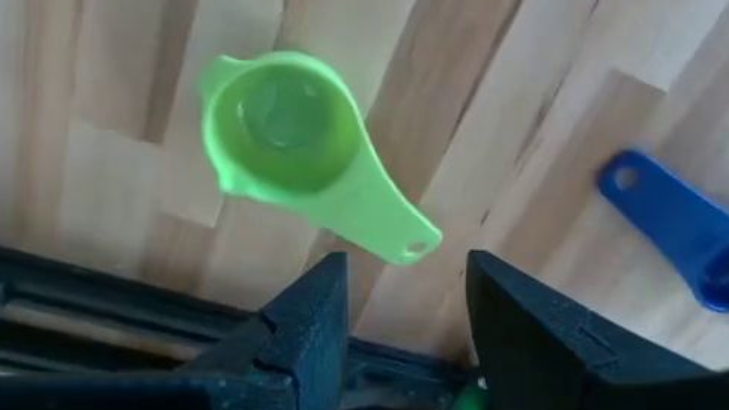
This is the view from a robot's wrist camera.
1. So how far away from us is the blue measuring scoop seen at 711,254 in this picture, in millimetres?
approx. 255 mm
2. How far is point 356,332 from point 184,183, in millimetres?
approx. 138 mm
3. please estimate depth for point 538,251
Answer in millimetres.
approx. 280 mm
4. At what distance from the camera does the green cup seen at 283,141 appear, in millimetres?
approx. 232 mm
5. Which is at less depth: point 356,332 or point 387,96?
point 387,96
